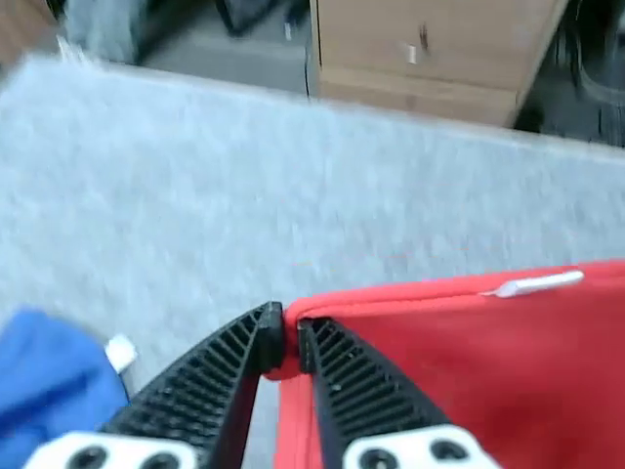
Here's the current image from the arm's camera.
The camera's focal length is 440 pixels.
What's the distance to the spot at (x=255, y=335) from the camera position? About 115 millimetres
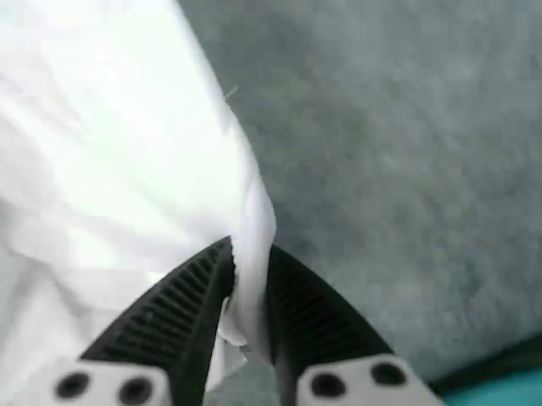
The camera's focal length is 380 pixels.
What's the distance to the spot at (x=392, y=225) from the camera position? About 158 millimetres
